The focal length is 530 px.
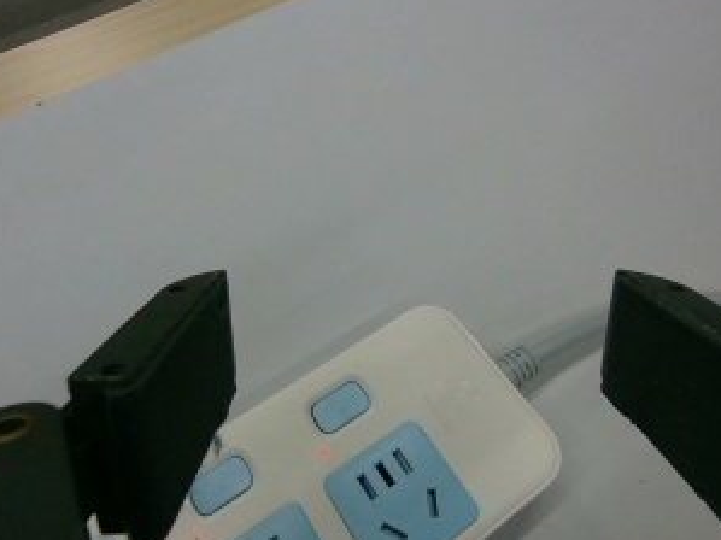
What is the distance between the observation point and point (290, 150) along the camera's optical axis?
0.269 meters

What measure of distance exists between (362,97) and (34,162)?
0.570ft

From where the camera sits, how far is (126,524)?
0.070 metres

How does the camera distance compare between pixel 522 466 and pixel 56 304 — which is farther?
pixel 56 304

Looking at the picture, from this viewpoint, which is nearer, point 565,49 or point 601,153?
point 601,153

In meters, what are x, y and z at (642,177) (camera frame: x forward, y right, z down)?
(0.252, 0.139, -0.046)

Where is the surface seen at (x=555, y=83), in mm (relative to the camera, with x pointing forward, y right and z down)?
(290, 110, -106)

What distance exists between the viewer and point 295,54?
0.312 metres

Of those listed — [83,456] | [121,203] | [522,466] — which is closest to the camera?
[83,456]

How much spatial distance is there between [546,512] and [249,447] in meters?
0.102

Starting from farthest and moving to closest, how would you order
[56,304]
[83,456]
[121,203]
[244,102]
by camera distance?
[244,102], [121,203], [56,304], [83,456]

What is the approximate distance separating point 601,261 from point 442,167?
0.087 metres

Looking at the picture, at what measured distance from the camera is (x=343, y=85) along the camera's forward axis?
29.5 cm

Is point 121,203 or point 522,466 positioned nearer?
point 522,466

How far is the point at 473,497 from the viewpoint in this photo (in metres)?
0.152

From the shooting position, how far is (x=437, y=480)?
155mm

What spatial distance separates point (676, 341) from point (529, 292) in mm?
142

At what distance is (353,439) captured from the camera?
162mm

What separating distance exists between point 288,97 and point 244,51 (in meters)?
0.052

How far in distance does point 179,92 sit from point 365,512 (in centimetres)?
24.6

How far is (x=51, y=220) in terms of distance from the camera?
25.1 cm

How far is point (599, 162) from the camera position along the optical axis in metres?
0.258

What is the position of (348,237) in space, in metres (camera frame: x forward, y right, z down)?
(0.239, -0.005, -0.015)
